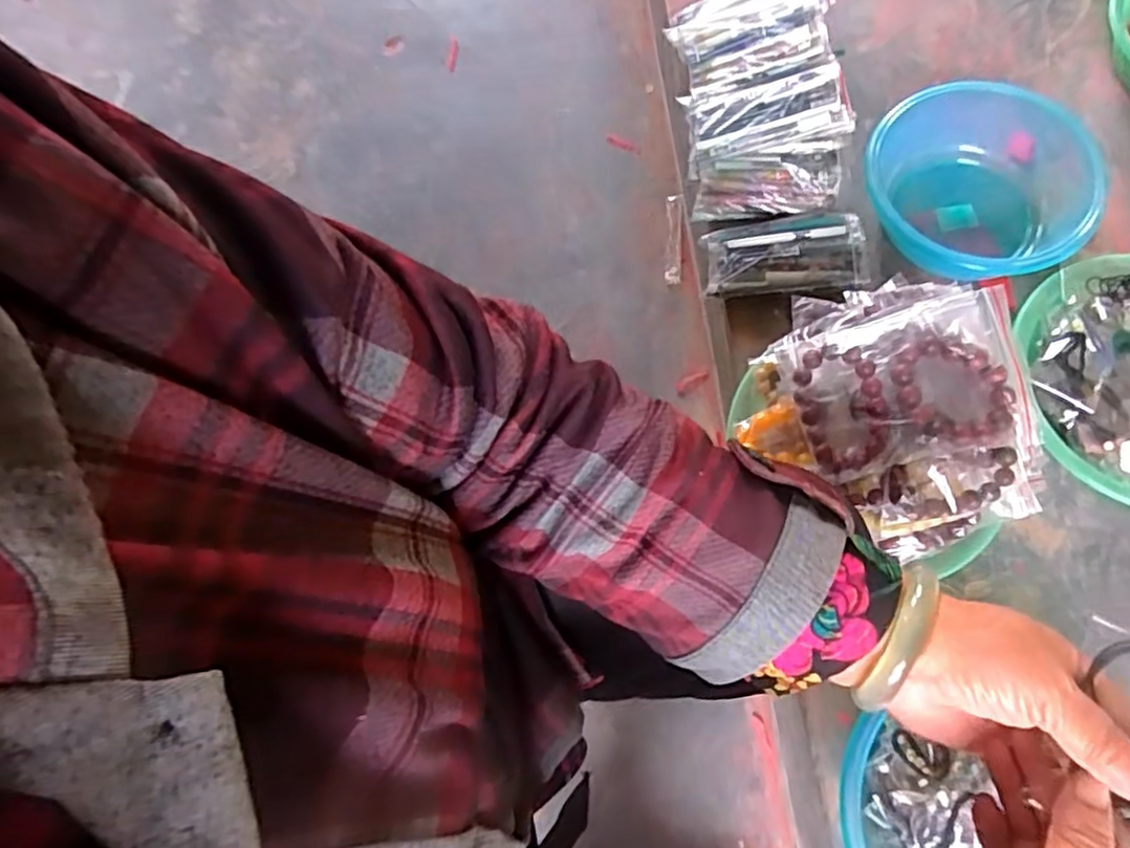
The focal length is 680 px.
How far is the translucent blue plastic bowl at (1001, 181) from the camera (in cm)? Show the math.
Edge pixels: (864, 178), (1108, 178)
True span ≈ 25.0 cm
Apparent span = 1108 − 864 = 244 px
Depth = focal length × true span / apparent span = 680 × 25.0 / 244 = 69.7 cm
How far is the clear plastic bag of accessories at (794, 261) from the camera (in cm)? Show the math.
Edge pixels: (705, 266), (868, 249)
True span ≈ 16.8 cm
Apparent span = √((868 − 705)² + (266 − 249)²) = 164 px
Depth = focal length × true span / apparent span = 680 × 16.8 / 164 = 69.7 cm
